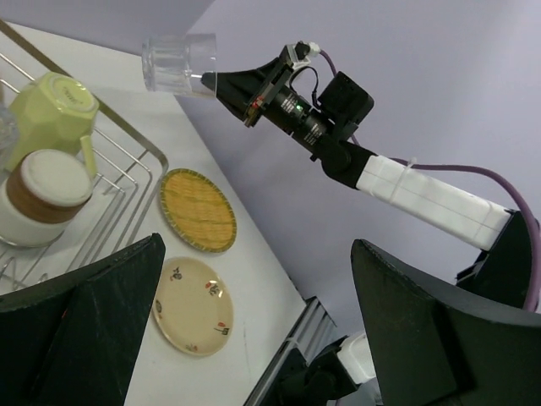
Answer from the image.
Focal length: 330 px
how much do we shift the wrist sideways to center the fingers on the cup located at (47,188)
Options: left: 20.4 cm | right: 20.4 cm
left: 20.4 cm
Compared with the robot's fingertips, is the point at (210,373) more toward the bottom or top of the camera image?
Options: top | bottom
bottom
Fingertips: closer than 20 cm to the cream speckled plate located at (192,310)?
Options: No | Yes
No
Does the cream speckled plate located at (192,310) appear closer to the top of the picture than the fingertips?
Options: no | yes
no
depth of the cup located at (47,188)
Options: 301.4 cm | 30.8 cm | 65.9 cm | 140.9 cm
30.8 cm
